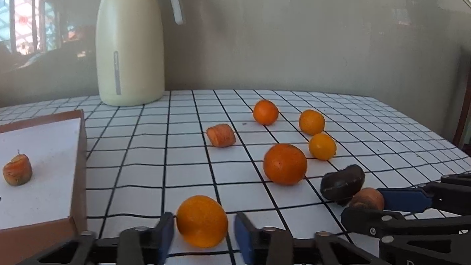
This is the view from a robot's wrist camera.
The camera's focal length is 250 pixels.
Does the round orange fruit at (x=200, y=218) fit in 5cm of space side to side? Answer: Yep.
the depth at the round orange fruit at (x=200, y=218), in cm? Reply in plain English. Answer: I'd estimate 15.2cm.
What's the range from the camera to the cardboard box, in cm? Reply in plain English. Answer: I'd say 10.5cm.
